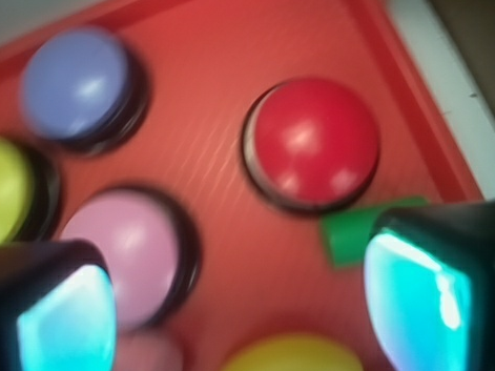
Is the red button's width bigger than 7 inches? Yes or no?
No.
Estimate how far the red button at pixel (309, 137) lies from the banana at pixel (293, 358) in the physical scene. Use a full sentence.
The distance separating the banana at pixel (293, 358) and the red button at pixel (309, 137) is roughly 4.8 inches.
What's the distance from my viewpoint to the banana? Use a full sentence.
Looking through the camera, the banana is about 7.3 inches away.
